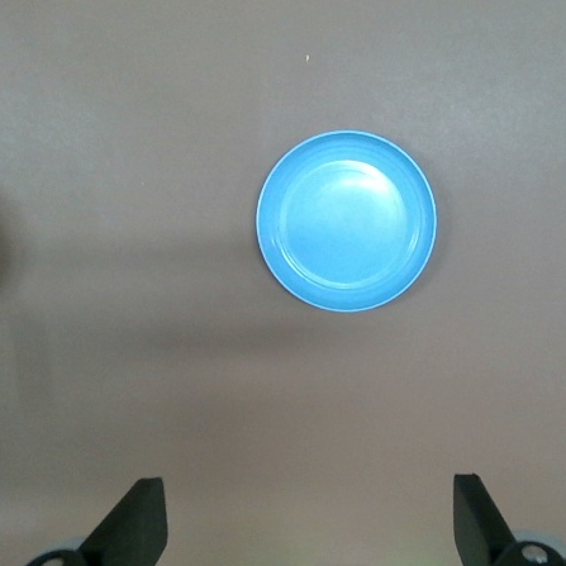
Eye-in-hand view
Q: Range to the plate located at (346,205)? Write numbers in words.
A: twenty-one inches
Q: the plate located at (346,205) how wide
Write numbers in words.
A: eight inches
